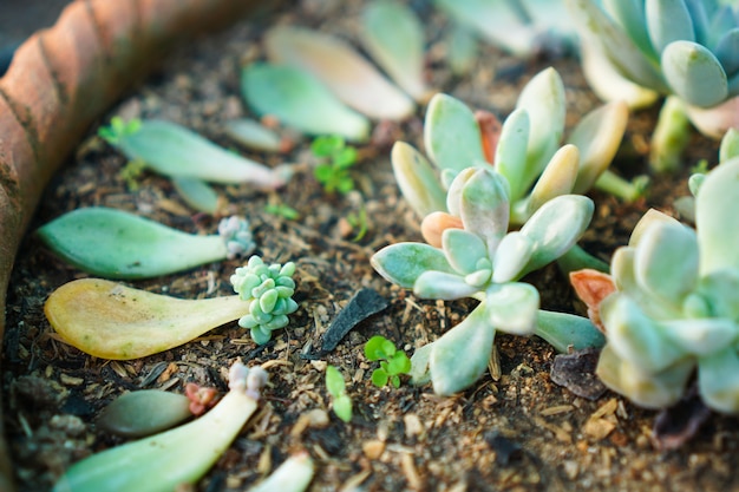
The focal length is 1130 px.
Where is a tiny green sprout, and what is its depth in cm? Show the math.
Pixel: (334, 163)
Endpoints: (327, 136), (341, 194)
Size in the image = sqrt((341 - 327)**2 + (194 - 136)**2) = 60 px
Actual size ~ 1.8 cm
Distance = focal length * actual size / size in the image = 1130 * 1.8 / 60 = 33.9 cm
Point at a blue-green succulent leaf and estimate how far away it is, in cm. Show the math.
Pixel: (462, 353)
Endpoints: (437, 393), (485, 309)
Size in the image = sqrt((485 - 437)**2 + (393 - 309)**2) = 97 px
Actual size ~ 2.3 cm
Distance = focal length * actual size / size in the image = 1130 * 2.3 / 97 = 26.8 cm
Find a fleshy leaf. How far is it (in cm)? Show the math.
Pixel: (125, 244)
Endpoints: (38, 233), (224, 256)
Size in the image = sqrt((224 - 38)**2 + (256 - 233)**2) = 187 px
Actual size ~ 5.1 cm
Distance = focal length * actual size / size in the image = 1130 * 5.1 / 187 = 30.8 cm
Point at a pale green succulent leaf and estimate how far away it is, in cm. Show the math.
Pixel: (300, 102)
Endpoints: (242, 74), (368, 133)
Size in the image = sqrt((368 - 242)**2 + (133 - 74)**2) = 139 px
Actual size ~ 4.5 cm
Distance = focal length * actual size / size in the image = 1130 * 4.5 / 139 = 36.6 cm
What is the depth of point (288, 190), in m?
0.342
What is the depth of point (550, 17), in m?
0.377
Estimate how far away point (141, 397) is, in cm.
27.4
